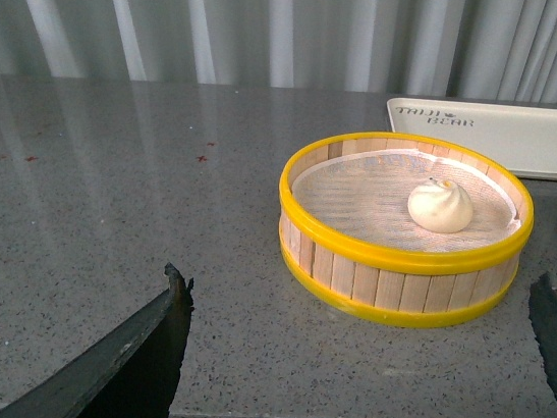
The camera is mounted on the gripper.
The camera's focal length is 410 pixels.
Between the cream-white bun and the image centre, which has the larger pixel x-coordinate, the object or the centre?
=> the object
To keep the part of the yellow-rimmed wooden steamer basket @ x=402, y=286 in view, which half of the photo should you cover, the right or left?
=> left
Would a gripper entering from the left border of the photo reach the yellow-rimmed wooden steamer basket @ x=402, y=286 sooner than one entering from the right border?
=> no
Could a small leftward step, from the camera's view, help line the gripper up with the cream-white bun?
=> no
